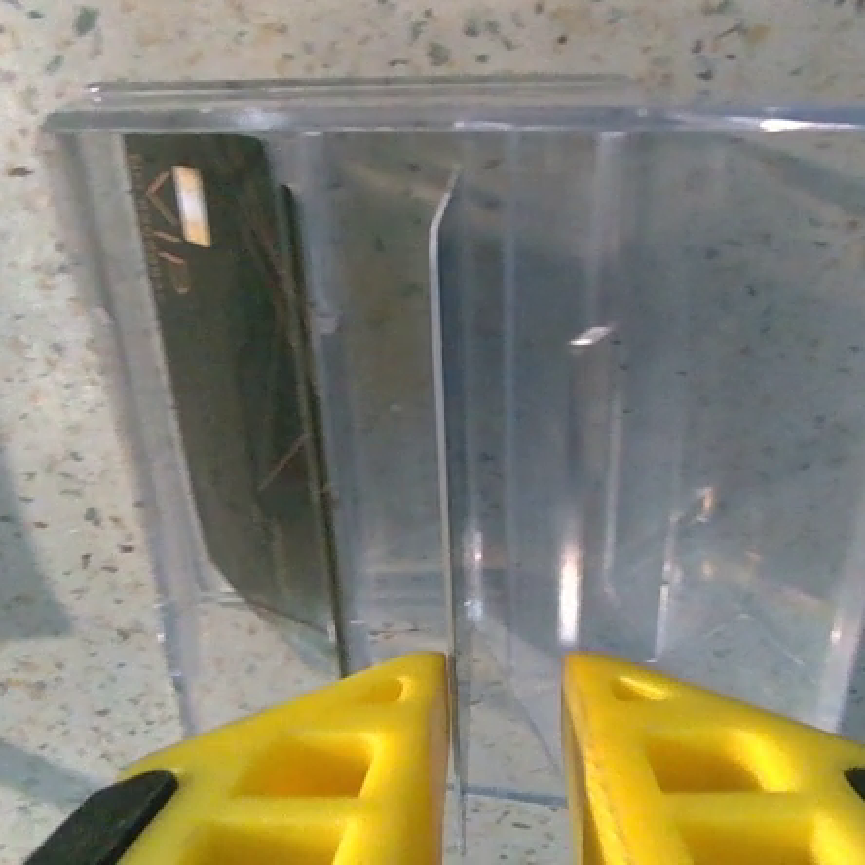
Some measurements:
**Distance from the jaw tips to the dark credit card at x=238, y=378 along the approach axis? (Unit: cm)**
3.4 centimetres

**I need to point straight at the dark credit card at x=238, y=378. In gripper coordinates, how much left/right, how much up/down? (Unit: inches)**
left 1.5 inches, then up 1.0 inches

